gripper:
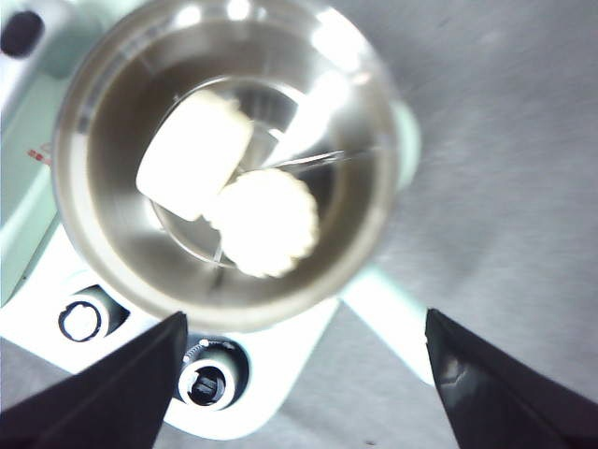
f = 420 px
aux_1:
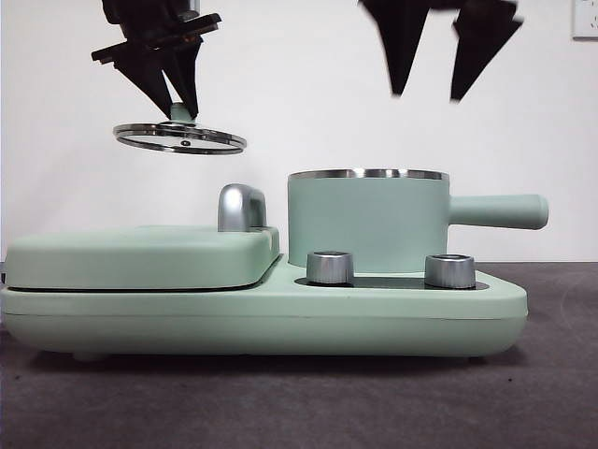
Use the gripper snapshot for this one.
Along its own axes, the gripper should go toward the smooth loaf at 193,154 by 5.2 centimetres to the left and 3.2 centimetres up.
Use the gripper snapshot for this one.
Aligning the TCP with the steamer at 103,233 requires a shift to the left.
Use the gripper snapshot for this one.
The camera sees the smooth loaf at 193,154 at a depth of 19.2 centimetres.
